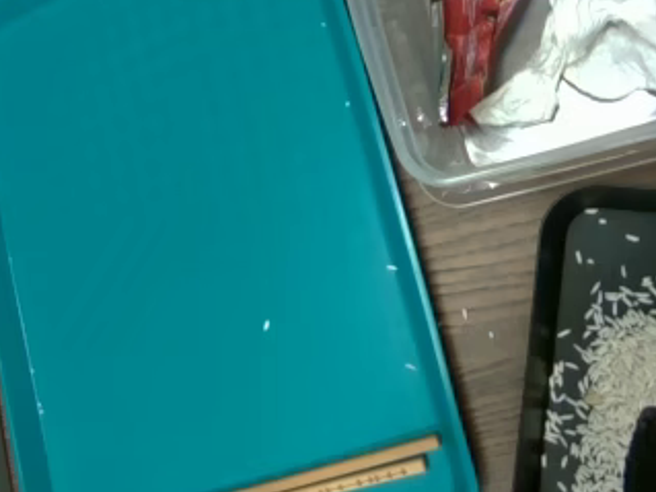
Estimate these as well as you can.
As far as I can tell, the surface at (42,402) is 18.2 inches from the camera.
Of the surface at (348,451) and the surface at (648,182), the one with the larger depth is the surface at (348,451).
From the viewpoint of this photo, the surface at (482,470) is 14.0 inches away.
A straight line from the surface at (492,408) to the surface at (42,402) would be 11.9 inches long.
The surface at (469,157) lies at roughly 13.6 inches from the camera.
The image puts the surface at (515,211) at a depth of 13.6 inches.
